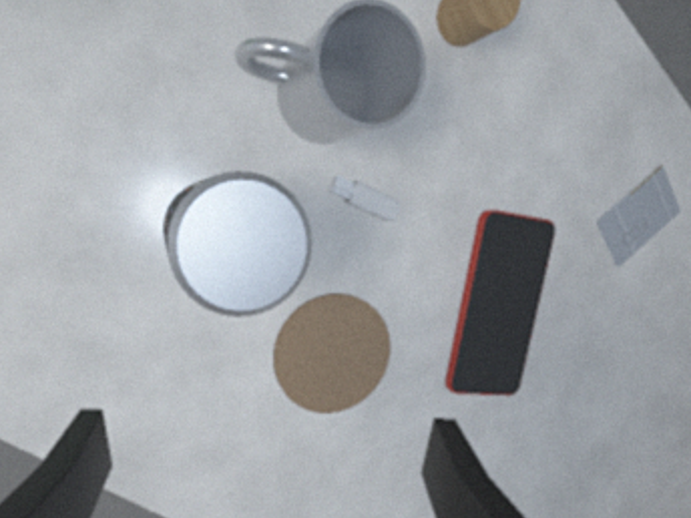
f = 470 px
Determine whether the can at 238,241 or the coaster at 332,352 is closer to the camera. the can
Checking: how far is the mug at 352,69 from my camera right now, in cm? 33.6 centimetres
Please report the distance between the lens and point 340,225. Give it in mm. 352 millimetres
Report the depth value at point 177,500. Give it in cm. 32.8 centimetres
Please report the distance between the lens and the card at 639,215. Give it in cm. 46.4 centimetres
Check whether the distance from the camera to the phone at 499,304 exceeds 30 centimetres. yep
